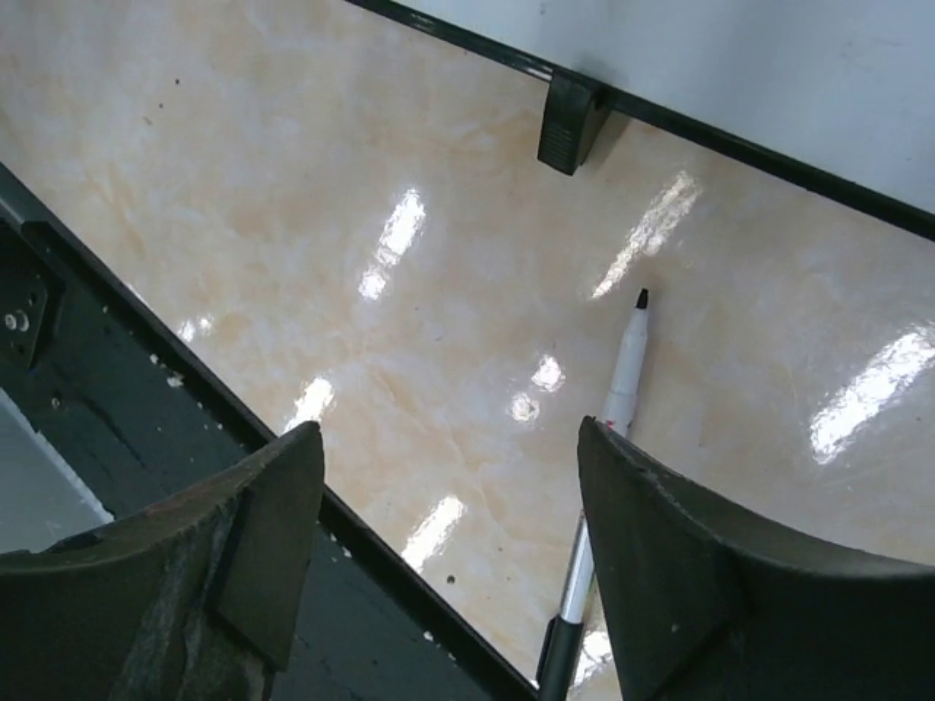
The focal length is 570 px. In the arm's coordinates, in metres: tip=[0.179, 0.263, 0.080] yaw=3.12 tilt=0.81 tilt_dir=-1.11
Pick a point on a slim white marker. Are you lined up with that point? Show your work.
Slim white marker: at (627, 364)
Going straight down, the gripper lands at: (540, 379)
Gap right in the image ≈ 0.032 m
Gap up in the image ≈ 0.009 m
Image right, in the arm's axes = (cos(yaw), sin(yaw)) = (cos(3.12), sin(3.12)) = (-1.000, 0.022)
Image up, in the arm's axes = (-sin(yaw), cos(yaw)) = (-0.022, -1.000)
Move = gap right × image right + gap up × image up = 0.032 × (-1.000, 0.022) + 0.009 × (-0.022, -1.000) = (-0.032, -0.008) m
Goal = tip + move = (0.179, 0.263) + (-0.032, -0.008) = (0.147, 0.255) m
Length of the move = √((-0.032)² + (-0.008)²) = 0.033 m
Lined up (within 0.02 m)? 0.033 ≥ 0.02, so no
